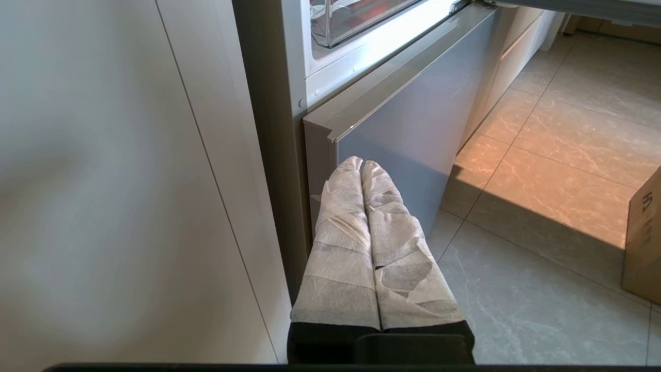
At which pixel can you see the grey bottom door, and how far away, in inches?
x=413, y=134, 22.2 inches

